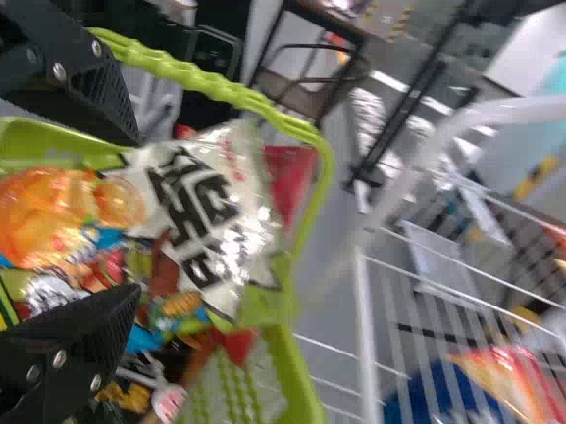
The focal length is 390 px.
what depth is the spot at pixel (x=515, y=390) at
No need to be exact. 0.35 meters
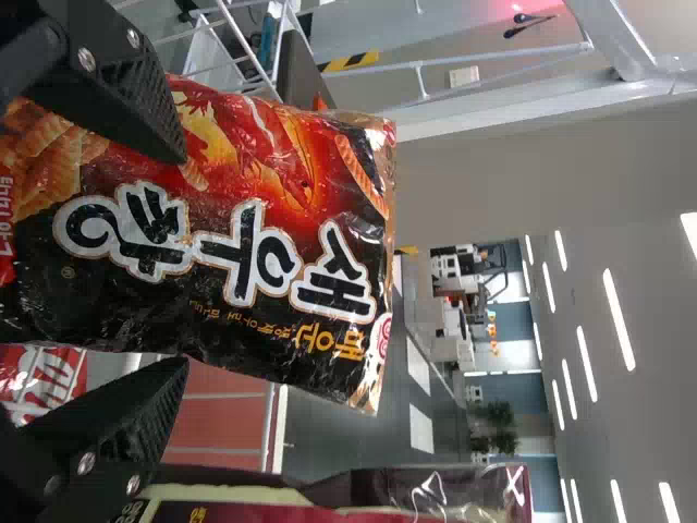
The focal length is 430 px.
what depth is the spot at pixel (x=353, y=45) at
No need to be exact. 2.07 meters
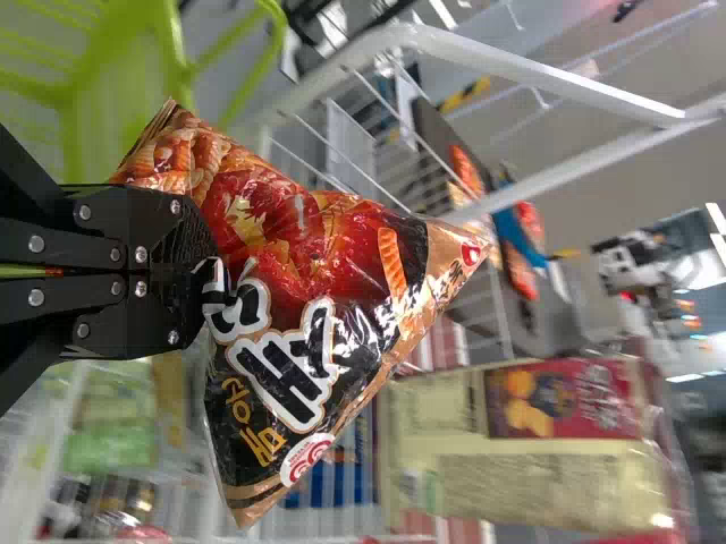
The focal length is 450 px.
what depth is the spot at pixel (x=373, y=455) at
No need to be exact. 0.43 meters
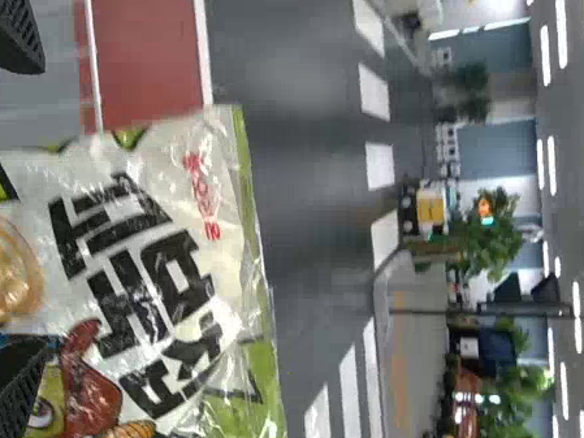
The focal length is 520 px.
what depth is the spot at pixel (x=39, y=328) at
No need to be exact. 0.20 meters
